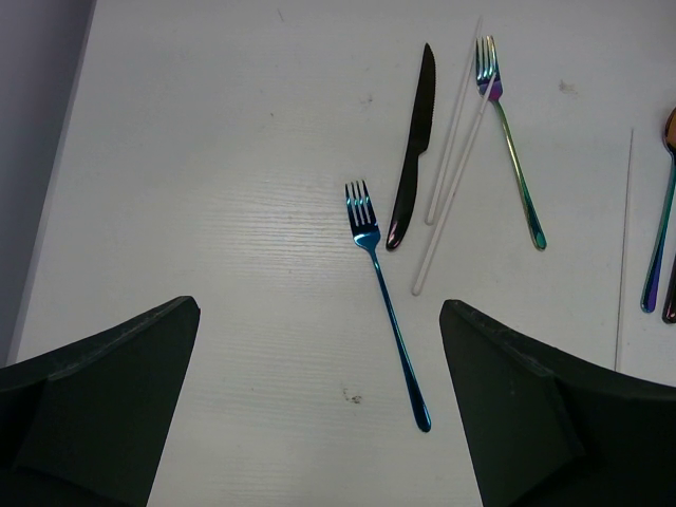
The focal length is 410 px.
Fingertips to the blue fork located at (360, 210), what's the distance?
225 millimetres
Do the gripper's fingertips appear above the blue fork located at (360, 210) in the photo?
no
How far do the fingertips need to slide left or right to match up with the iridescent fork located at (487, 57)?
154 millimetres to the right
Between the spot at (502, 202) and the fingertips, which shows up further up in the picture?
the spot at (502, 202)
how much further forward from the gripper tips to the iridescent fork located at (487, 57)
328 millimetres
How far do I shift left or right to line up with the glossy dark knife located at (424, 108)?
89 millimetres to the right
